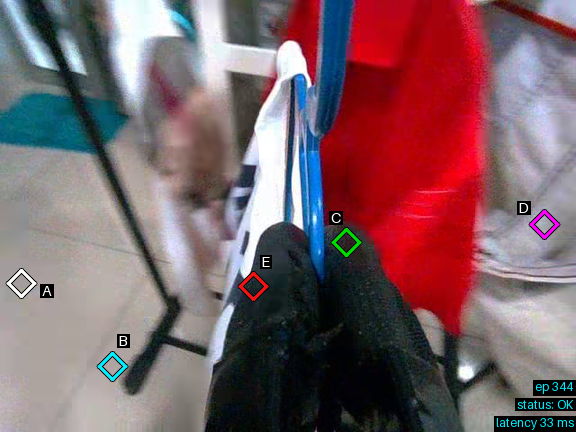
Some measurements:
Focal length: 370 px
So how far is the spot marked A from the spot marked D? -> About 102.8 cm.
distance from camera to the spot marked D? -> Roughly 30.7 cm.
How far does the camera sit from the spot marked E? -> That's 6.9 cm.
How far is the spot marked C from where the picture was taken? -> Roughly 8.0 cm from the viewpoint.
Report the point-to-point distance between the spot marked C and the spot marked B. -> 81.8 cm or so.
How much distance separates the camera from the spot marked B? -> Its depth is about 73.6 cm.
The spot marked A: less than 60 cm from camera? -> No.
